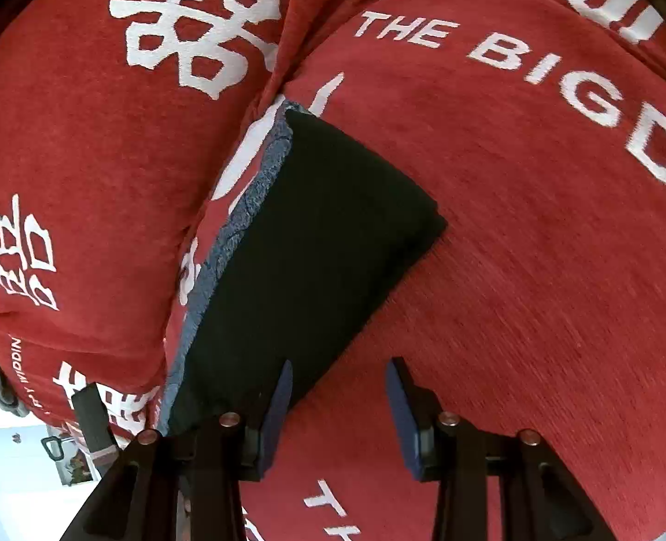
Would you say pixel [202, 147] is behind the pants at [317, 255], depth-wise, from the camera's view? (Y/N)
Y.
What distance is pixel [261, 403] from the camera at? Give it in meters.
The depth is 0.09 m.
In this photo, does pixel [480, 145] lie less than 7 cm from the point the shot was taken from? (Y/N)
N.
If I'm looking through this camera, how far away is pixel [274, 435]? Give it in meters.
Maybe 0.08 m.
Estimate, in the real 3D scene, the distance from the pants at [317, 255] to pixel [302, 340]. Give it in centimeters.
About 5 cm.
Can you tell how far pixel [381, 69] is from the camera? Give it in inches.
The camera is 6 in from pixel [381, 69].
